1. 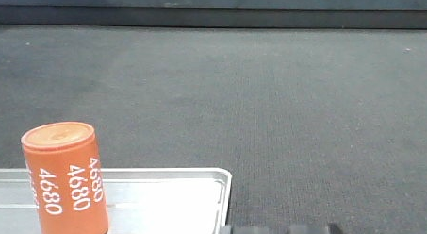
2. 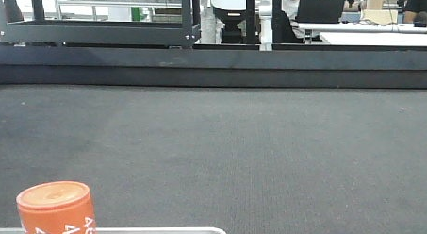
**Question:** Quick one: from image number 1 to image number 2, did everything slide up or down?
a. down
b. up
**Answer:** a. down

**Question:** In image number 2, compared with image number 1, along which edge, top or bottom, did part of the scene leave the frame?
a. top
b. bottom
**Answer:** b. bottom

